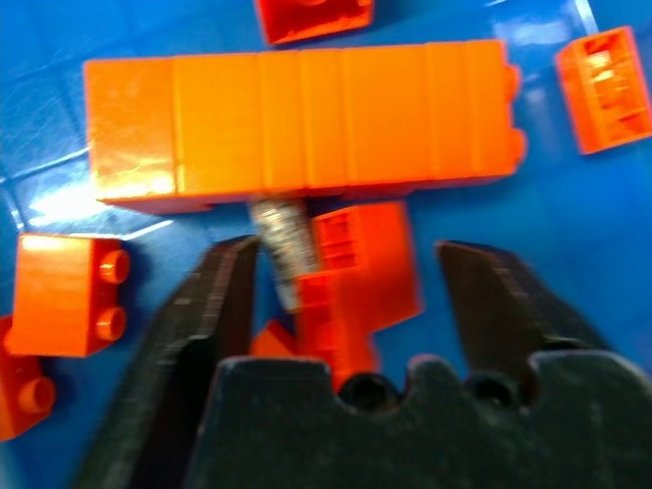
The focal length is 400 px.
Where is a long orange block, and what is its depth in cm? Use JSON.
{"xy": [295, 122], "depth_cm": 8.6}
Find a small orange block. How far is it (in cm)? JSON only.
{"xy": [356, 270], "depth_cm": 9.5}
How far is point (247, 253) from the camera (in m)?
0.103
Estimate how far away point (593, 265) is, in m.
0.121
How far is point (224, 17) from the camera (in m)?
0.115
